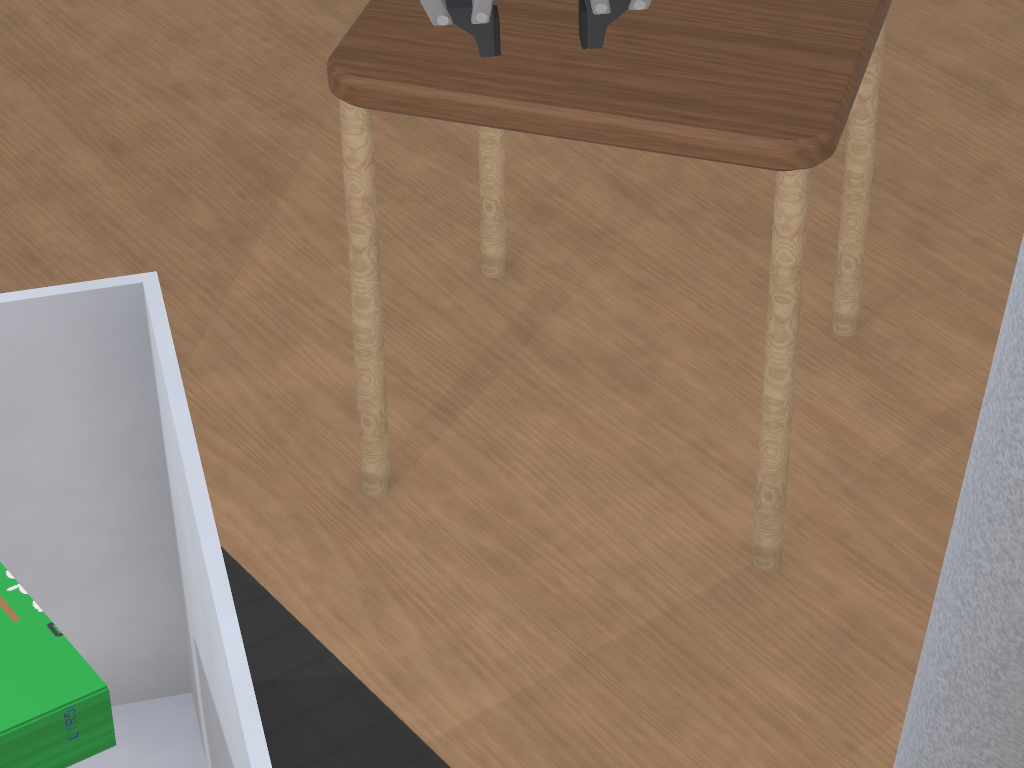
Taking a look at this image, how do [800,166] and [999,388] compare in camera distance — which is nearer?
[999,388]

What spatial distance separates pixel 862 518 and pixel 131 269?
850 millimetres

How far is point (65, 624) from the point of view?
1046 mm

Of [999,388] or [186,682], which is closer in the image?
[999,388]

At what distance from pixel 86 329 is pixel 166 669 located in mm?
184

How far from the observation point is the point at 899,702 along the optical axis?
2.15 metres

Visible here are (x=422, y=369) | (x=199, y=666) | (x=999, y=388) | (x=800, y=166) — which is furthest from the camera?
(x=422, y=369)

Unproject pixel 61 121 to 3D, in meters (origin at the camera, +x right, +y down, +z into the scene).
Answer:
(-0.528, -0.308, 2.931)

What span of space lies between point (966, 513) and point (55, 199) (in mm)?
2527

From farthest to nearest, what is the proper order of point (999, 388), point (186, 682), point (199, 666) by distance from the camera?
1. point (186, 682)
2. point (199, 666)
3. point (999, 388)

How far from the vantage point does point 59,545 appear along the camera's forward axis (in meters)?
1.02

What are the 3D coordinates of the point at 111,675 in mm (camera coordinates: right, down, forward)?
(-171, 125, 1068)

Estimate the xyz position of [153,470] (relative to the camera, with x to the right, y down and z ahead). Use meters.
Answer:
(-0.145, 0.035, 1.009)

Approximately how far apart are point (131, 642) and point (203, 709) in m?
0.07

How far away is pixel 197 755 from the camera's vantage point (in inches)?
41.54

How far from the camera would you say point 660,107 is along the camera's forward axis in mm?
2054

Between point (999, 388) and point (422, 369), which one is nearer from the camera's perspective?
point (999, 388)

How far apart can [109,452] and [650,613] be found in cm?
129.0

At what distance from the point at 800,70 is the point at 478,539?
54.1cm

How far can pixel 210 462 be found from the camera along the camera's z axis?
2.42 meters

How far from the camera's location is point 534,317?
2.61 metres

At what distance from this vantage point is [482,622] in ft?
7.34

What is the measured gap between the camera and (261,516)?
2356 mm
